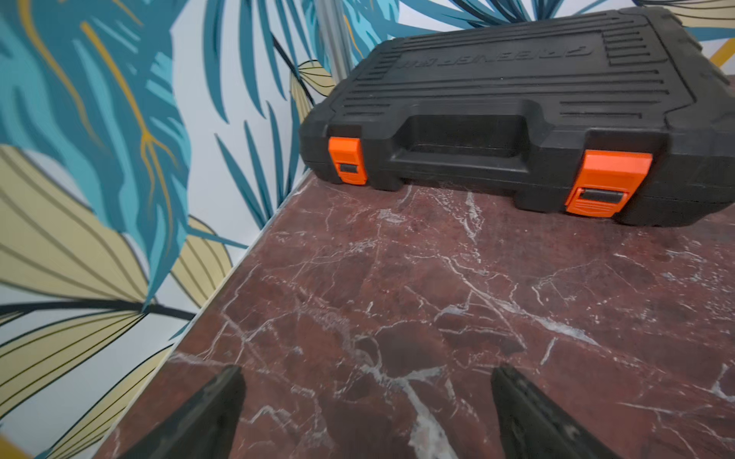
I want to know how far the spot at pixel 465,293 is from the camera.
It's about 20.9 cm away.
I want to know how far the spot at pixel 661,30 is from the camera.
It's about 25.2 cm away.
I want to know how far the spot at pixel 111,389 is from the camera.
It's about 24.3 cm away.
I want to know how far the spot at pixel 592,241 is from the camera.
It's about 21.3 cm away.
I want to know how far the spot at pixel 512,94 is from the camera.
It's about 23.3 cm away.
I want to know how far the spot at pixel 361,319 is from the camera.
It's about 21.3 cm away.
